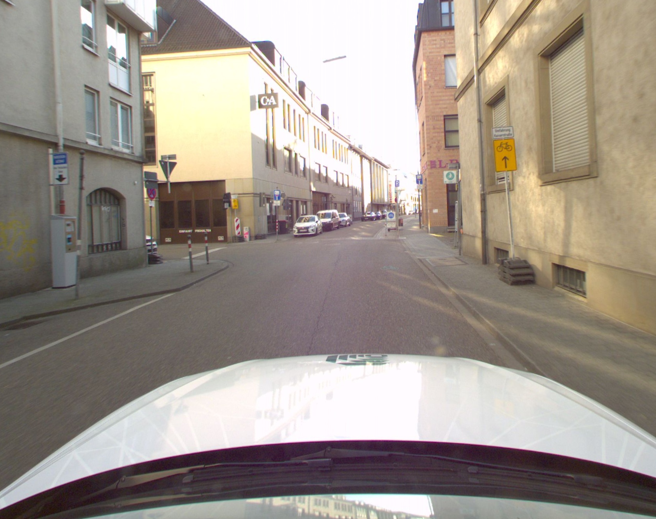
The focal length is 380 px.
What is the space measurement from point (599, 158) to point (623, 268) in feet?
4.65

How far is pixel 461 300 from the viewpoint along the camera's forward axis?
6.34 m

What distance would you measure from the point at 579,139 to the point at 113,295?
9204mm

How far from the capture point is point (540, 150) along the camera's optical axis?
6.14 m

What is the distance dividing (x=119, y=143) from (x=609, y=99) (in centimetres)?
1270

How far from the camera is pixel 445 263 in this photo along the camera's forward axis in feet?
33.3

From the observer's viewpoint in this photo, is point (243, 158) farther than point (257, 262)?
Yes

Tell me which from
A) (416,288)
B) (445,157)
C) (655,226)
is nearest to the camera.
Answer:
(655,226)

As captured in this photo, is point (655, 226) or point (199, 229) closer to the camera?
point (655, 226)

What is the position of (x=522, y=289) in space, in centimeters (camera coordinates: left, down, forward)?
(-341, 51, 649)

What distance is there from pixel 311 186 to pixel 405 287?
32.7m

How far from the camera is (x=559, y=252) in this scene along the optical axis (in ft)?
19.3

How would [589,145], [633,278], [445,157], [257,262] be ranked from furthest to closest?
[445,157] > [257,262] > [589,145] > [633,278]

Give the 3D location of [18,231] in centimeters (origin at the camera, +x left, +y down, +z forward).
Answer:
(668, -65, 861)

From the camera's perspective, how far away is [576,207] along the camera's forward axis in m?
5.28

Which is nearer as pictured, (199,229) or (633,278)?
(633,278)

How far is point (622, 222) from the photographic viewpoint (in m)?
4.31

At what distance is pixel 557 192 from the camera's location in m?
5.76

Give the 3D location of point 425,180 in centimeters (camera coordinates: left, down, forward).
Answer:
(-632, -501, 2338)

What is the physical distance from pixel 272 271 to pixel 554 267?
22.7 feet

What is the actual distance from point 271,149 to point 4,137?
20458 mm

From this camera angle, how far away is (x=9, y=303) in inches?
315

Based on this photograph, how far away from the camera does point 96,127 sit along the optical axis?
10871mm
